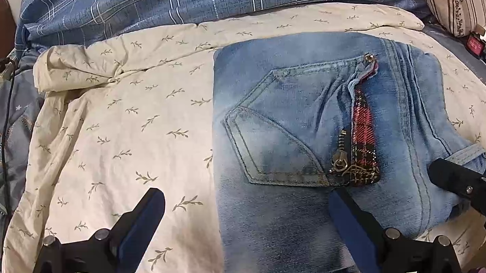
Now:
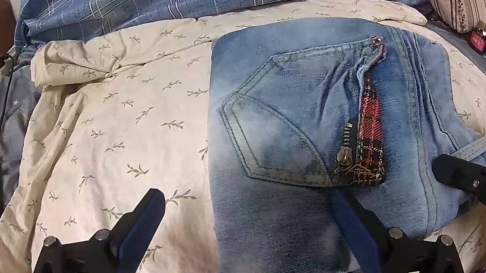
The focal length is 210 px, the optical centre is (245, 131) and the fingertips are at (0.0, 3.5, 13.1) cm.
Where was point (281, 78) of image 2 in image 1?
[281, 92]
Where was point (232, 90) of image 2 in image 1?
[235, 103]
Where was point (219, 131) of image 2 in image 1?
[223, 142]
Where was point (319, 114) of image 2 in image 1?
[316, 126]
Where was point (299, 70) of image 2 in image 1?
[297, 85]
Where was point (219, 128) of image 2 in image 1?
[223, 139]
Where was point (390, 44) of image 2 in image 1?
[383, 59]
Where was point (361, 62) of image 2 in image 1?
[353, 77]
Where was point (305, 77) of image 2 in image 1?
[302, 92]
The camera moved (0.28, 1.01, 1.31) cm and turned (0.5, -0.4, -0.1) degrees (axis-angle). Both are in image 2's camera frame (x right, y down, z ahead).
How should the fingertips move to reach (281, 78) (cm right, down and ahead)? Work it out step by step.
Same point in image 1: (281, 92)
Lens distortion: small
Corrected for the turn = (281, 92) rotated by (-0.5, 0.4, 0.1) degrees = (283, 94)
Disparity in y = 94 − 78 = 16 px
Pixels from centre = 94 − 131 = -37 px
Depth = (focal length × move down − pixels from centre × move ahead) / disparity = (210 × 1.01 − (-37) × 1.31) / 16 = (212.1 − (-48.47)) / 16 = 260.57 / 16 = 16.3 cm
Right of the camera ≈ 2.9 cm
Down from the camera ≈ -4.2 cm
From the fingertips = (right, down, depth) − fingertips = (2.9, -4.2, 16.3) − (0.0, 3.5, 13.1) = (2.9, -7.7, 3.2) cm
Between the fingers? no
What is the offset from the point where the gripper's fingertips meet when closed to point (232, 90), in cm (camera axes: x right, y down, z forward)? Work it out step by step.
Same point in image 1: (235, 103)
Lens distortion: small
Corrected for the turn = (235, 103) rotated by (-0.5, 0.4, 0.1) degrees = (237, 105)
Disparity in y = 105 − 90 = 15 px
Pixels from centre = 105 − 131 = -26 px
Depth = (focal length × move down − pixels from centre × move ahead) / disparity = (210 × 1.01 − (-26) × 1.31) / 15 = (212.1 − (-34.06)) / 15 = 246.16 / 15 = 16.4 cm
Right of the camera = (x − centre x) × depth / focal length = (232 − 245) × 16.4 / 210 = -1.0 cm
Down from the camera = (y − centre y) × depth / focal length = (90 − 131) × 16.4 / 210 = -3.2 cm
From the fingertips = (right, down, depth) − fingertips = (-1.0, -3.2, 16.4) − (0.0, 3.5, 13.1) = (-1.0, -6.7, 3.3) cm
Between the fingers? no
